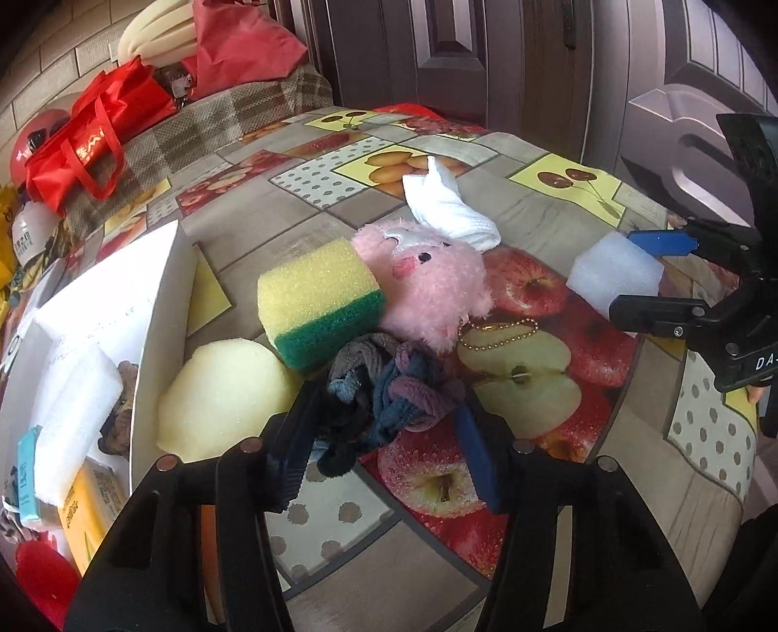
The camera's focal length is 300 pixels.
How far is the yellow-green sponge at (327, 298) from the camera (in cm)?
10.1
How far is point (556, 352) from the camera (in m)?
0.134
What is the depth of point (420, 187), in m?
0.190
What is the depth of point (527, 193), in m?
0.236
